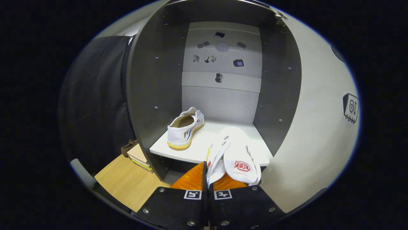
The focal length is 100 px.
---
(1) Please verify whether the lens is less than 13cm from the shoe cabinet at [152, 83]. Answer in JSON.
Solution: {"answer": false}
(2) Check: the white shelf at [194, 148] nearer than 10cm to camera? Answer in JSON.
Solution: {"answer": false}
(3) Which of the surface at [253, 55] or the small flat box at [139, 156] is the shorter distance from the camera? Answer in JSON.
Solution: {"answer": "surface at [253, 55]"}
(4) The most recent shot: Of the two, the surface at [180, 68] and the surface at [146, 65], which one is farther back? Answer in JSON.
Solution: {"answer": "surface at [180, 68]"}
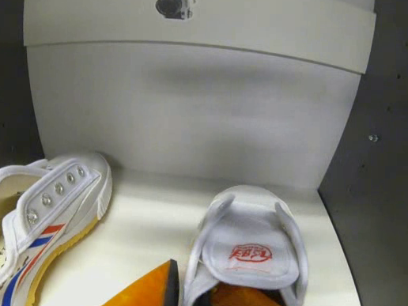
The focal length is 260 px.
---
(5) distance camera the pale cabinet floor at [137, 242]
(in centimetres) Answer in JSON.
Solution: {"answer_cm": 19.7}
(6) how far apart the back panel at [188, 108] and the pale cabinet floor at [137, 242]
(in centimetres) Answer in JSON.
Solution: {"answer_cm": 14.2}
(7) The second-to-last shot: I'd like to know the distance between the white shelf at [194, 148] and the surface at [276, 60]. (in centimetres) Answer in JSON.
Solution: {"answer_cm": 38.6}
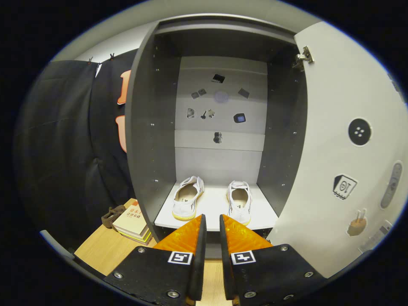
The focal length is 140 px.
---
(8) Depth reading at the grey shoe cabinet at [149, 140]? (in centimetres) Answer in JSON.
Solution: {"answer_cm": 29.5}
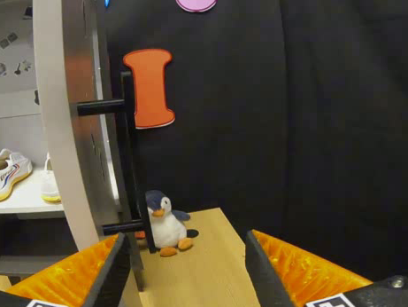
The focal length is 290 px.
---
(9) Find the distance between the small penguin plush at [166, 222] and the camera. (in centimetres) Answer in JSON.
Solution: {"answer_cm": 80.5}
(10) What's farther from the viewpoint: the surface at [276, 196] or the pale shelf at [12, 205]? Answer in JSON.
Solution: {"answer": "surface at [276, 196]"}
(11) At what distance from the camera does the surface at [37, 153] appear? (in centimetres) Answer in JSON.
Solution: {"answer_cm": 68.8}
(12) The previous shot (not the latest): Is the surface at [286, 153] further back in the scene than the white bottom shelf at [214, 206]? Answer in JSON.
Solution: {"answer": false}
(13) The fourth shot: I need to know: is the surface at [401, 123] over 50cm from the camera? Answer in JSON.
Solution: {"answer": true}
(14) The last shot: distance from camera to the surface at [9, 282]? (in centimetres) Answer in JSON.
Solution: {"answer_cm": 57.6}
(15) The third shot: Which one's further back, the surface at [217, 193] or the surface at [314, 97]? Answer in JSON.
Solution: {"answer": "surface at [217, 193]"}
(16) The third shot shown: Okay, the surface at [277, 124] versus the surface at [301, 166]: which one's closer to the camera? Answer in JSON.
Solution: {"answer": "surface at [301, 166]"}
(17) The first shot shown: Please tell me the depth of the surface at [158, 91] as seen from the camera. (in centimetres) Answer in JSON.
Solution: {"answer_cm": 25.9}
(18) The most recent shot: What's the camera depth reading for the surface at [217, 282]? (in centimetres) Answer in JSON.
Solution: {"answer_cm": 63.7}
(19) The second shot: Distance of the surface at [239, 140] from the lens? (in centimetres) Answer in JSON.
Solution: {"answer_cm": 24.4}
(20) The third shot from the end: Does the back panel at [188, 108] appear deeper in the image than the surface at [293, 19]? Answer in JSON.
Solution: {"answer": true}
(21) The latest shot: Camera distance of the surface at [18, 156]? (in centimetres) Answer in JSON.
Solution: {"answer_cm": 58.0}
